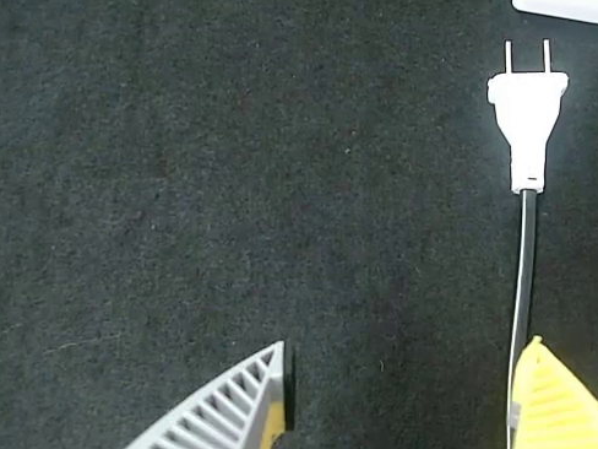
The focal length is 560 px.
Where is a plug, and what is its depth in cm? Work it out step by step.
Position in the image: (525, 98)
Edge pixels: (496, 108), (555, 122)
Span in the image = √((555 - 496)² + (122 - 108)²) = 61 px
Real span ≈ 1.9 cm
Depth = focal length · real span / span in the image = 560 · 1.9 / 61 = 17.4 cm
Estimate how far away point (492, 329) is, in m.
0.169
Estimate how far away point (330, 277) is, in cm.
17.7
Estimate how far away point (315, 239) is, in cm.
18.1
